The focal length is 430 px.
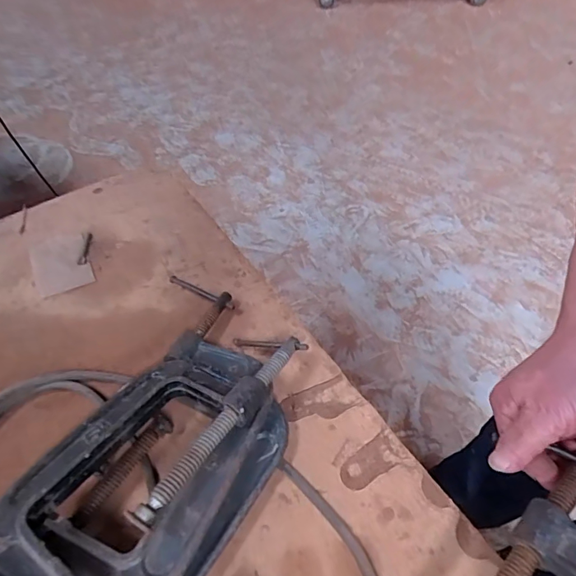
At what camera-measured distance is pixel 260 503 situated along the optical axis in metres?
0.346

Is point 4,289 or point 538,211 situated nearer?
point 4,289

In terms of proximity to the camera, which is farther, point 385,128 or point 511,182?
point 385,128

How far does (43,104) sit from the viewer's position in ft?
6.626

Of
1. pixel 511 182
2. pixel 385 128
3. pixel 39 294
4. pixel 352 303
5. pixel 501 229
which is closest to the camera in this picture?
pixel 39 294

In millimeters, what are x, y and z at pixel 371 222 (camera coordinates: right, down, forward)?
(310, -243, 1618)

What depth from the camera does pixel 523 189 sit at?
1.721 m

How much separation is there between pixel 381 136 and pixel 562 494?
1867 millimetres

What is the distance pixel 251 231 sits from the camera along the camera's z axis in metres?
1.589

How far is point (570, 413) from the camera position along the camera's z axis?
0.304 meters

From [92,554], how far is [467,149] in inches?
79.04

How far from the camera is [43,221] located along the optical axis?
0.549 metres

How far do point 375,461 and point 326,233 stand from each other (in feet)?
4.180

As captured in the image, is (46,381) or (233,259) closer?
(46,381)

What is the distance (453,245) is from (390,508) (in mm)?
1345

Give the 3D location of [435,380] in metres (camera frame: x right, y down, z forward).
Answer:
(0.413, 0.260, 1.217)

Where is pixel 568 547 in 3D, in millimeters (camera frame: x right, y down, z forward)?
(176, 163, 274)

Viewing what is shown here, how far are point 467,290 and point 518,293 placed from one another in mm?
170

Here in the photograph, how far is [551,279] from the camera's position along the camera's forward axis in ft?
4.790

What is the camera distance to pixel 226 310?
457mm

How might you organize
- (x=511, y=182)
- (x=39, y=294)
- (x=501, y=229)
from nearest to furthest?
1. (x=39, y=294)
2. (x=501, y=229)
3. (x=511, y=182)

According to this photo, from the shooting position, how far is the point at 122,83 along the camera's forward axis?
216.3 cm

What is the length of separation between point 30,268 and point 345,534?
1.411ft
